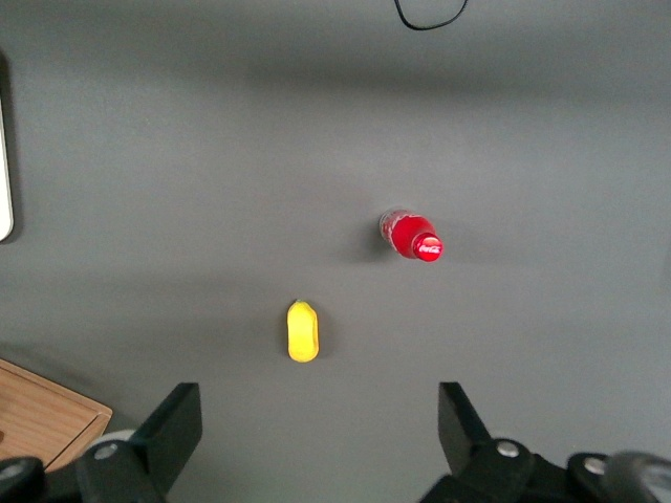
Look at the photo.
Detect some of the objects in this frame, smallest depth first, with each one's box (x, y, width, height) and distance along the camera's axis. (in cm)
- red soda bottle: [380, 209, 63, 53]; 45.8 cm
- yellow plastic object: [287, 300, 32, 63]; 56.7 cm

